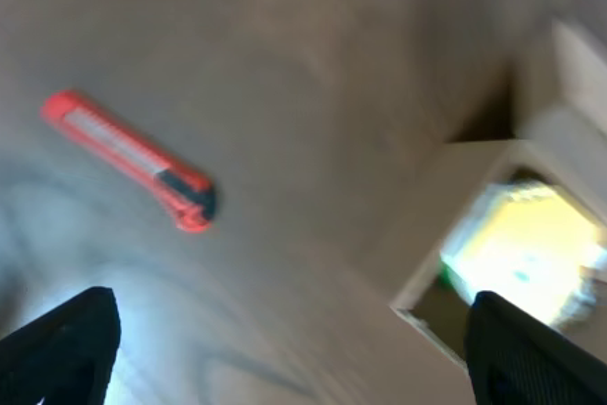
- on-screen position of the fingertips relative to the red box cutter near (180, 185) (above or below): below
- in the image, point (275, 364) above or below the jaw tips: below
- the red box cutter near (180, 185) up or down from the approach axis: down
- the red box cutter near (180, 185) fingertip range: 26.3 cm
